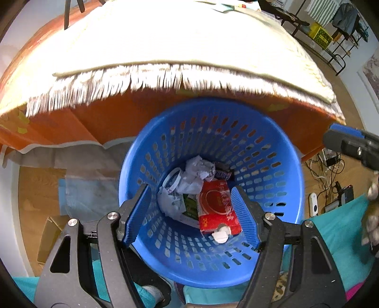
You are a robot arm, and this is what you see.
How far is the blue perforated basket seen at [272, 170] from where the picture was taken? Report lengths in inches.
=> 9.1 inches.
Which is closer to where the photo was taken from, pixel [127, 100] or the dark wrapper seen at [223, 172]?
=> Pixel [127, 100].
From the viewpoint of this shot, is pixel [66, 117] under 4.2 inches away?
=> No.
Estimate how far from the lens pixel [91, 158] is. Report lengths in inches.
=> 14.9 inches.
Find the depth of the red packet seen at [218, 209]. Report lengths in inches.
=> 11.5 inches.
